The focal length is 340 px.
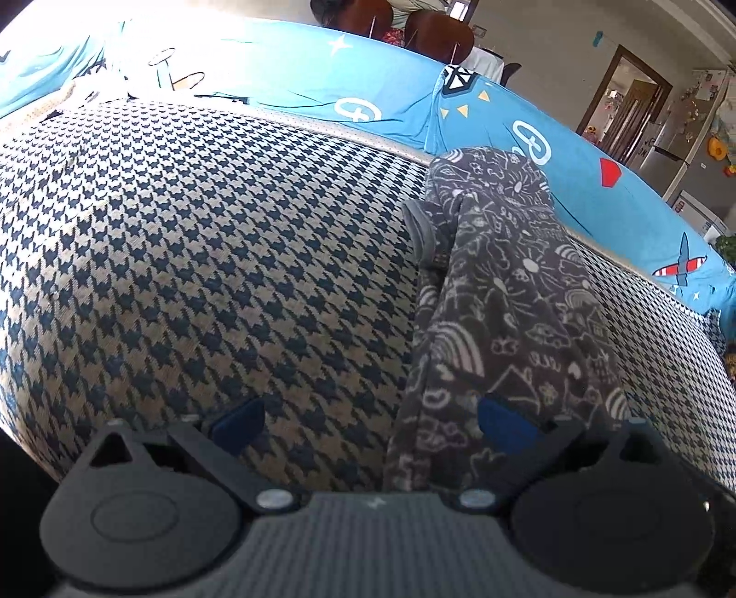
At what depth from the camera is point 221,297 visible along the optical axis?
216mm

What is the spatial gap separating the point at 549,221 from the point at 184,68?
0.666 m

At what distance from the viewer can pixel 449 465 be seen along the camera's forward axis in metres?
0.149

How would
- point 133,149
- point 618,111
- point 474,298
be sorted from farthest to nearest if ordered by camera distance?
point 618,111
point 133,149
point 474,298

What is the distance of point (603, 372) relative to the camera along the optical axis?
217 mm

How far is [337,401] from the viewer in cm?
19.3

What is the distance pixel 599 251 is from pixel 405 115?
1.368ft

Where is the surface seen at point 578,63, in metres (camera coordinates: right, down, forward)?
(2.358, -2.946, 2.617)

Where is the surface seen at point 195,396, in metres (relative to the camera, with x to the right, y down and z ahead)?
(-0.097, 0.043, 0.164)

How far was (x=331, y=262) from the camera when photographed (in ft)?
0.924

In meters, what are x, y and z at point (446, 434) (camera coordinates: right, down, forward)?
(0.034, 0.057, 0.158)

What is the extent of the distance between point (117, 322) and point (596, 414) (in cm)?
32.1

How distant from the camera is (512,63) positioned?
1.675m

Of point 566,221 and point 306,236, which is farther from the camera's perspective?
point 566,221

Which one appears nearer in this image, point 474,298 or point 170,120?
point 474,298

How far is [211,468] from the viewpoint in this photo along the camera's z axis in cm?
6.8

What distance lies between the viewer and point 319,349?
0.215m

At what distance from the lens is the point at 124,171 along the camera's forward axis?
27.8 cm

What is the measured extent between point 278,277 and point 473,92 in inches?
18.05

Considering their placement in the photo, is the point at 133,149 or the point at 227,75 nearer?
the point at 133,149

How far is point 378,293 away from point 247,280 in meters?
0.102

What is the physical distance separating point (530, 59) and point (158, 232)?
4.335 meters

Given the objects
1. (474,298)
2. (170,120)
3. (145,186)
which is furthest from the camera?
(170,120)
